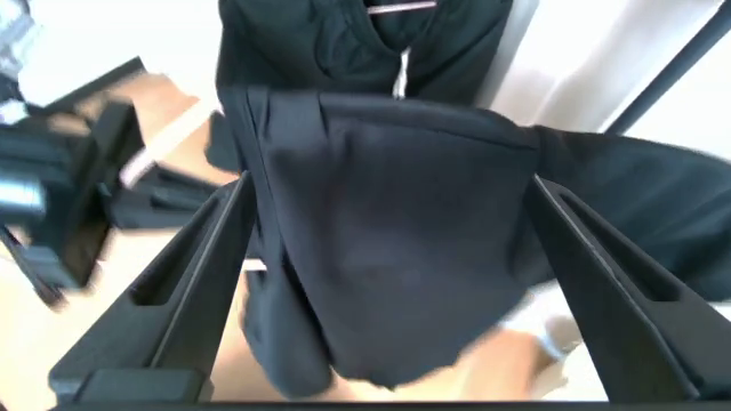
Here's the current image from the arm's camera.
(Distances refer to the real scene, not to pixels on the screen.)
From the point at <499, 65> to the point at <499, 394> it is 97.0 cm.
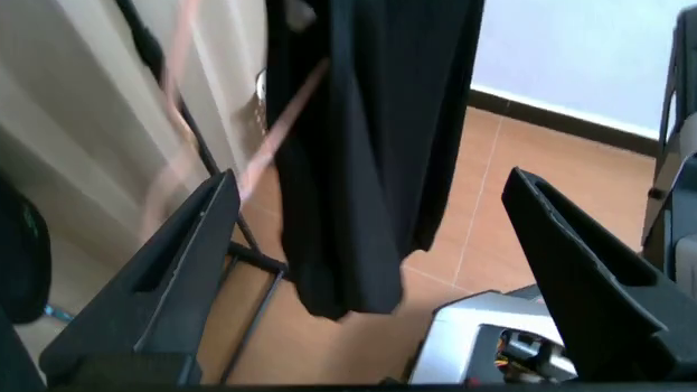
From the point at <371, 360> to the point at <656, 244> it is 84.1 cm.
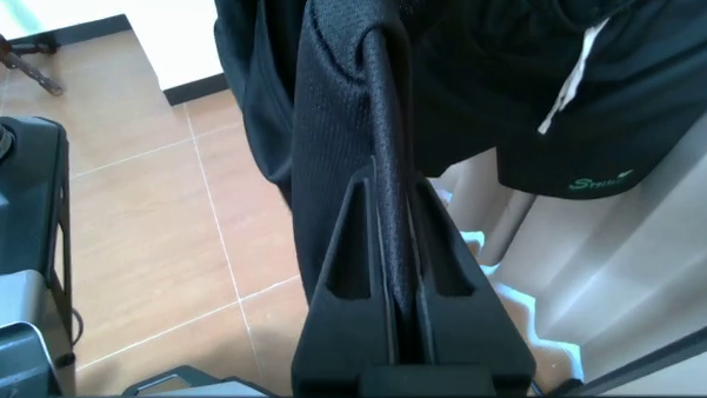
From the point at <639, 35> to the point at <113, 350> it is 137.2 cm.
